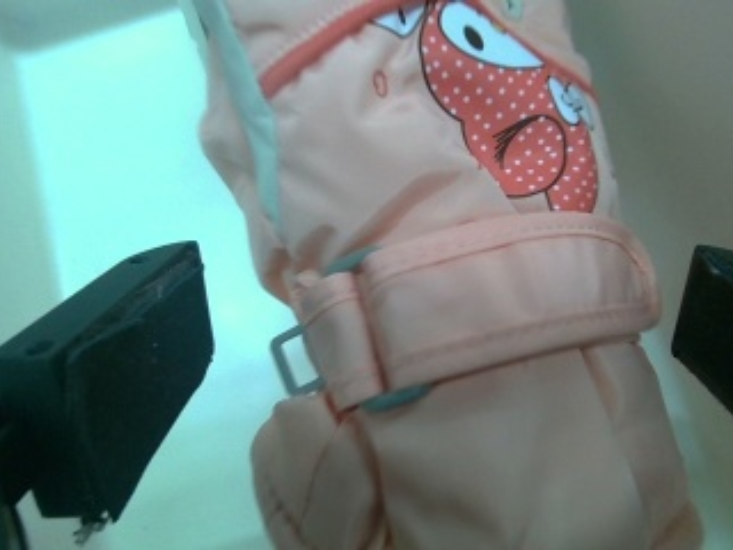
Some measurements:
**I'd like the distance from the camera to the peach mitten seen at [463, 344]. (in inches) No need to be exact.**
~3 inches

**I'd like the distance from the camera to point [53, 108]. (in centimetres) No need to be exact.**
~21 centimetres

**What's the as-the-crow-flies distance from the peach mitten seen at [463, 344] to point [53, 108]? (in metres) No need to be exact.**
~0.21 metres

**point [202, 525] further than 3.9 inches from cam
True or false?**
True

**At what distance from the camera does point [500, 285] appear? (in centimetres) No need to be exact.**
~8 centimetres

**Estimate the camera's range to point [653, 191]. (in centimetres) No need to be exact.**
~17 centimetres

